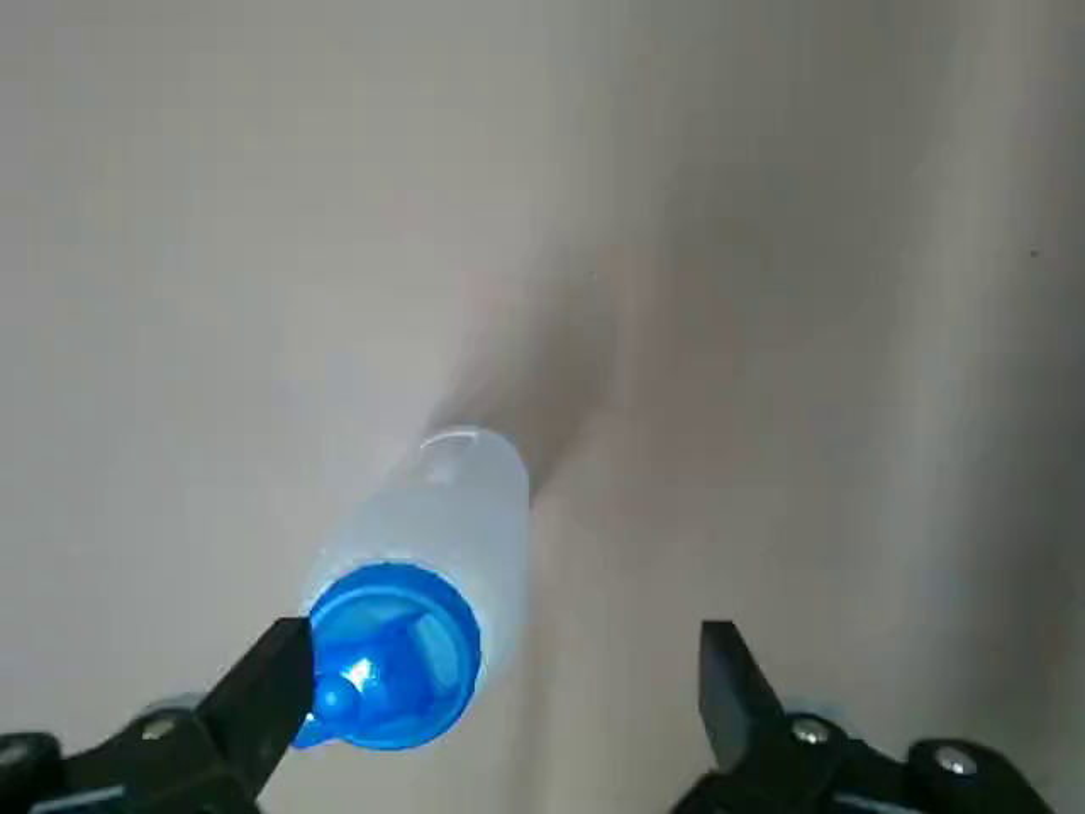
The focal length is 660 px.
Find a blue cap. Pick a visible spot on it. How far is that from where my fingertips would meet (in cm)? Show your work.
Where the fingertips would meet: at (510, 629), depth ≈ 15.6 cm
Blue cap: at (397, 652), depth ≈ 20.8 cm
Forward = object depth − fingertip depth = 20.8 − 15.6 = 5.2 cm
Right of the fingertips ≈ -3.9 cm
Down from the fingertips ≈ 2.4 cm
Total distance = √(forward² + right² + down²) = √(5.2² + (-3.9)² + 2.4²) = 6.9 cm
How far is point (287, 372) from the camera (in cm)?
44.3
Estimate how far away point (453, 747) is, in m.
0.483
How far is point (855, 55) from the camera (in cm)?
42.1
